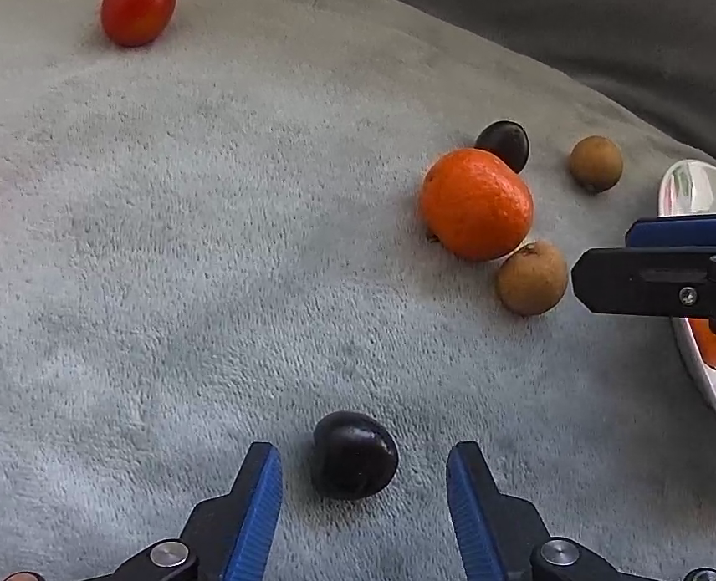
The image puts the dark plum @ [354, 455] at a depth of thirteen centimetres.
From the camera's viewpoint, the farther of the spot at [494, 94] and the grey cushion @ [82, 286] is the spot at [494, 94].
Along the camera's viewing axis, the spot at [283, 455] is fourteen centimetres out.
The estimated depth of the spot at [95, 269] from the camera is fourteen centimetres.
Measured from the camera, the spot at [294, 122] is nineteen centimetres away.
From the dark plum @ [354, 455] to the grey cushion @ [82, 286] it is nine centimetres.
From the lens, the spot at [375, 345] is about sixteen centimetres away.
